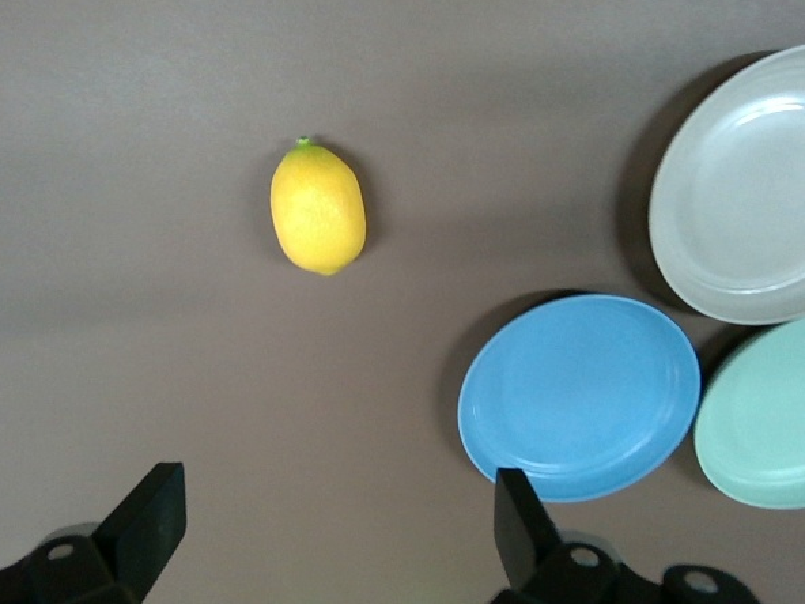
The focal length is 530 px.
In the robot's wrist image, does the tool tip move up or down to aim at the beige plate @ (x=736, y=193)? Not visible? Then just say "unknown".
Up
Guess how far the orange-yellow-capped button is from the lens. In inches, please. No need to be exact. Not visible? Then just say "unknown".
unknown
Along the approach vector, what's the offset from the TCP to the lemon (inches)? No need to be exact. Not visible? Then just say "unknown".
7 inches
